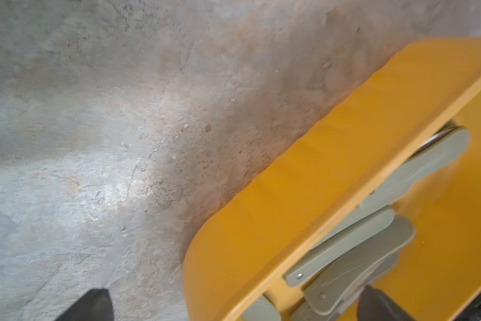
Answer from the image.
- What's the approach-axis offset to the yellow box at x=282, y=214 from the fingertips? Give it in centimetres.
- 4.2 centimetres
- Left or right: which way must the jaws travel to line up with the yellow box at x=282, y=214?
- Right
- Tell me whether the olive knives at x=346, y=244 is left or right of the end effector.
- Right
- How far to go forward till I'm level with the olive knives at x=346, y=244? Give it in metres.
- 0.086 metres
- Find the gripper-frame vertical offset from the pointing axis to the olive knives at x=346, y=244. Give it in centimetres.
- Down: 6.8 centimetres
